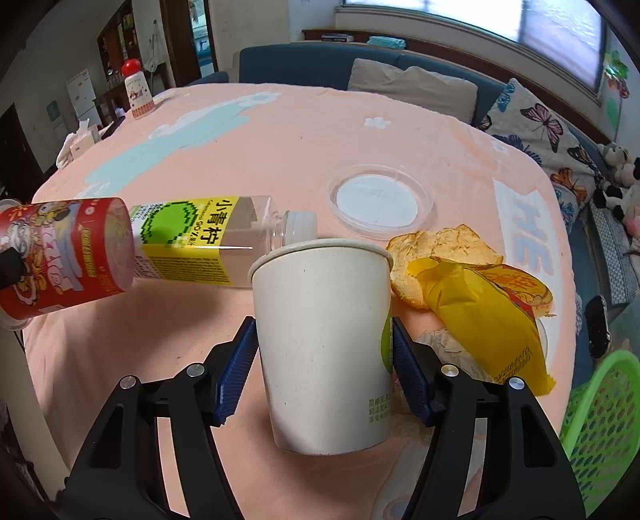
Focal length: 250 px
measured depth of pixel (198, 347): 13.8 cm.
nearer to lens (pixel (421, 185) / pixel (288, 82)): Pixel (421, 185).
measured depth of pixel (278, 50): 105.2 cm.
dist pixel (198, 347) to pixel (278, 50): 157.8 cm.
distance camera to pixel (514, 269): 10.0 cm.
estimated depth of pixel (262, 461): 9.9 cm.
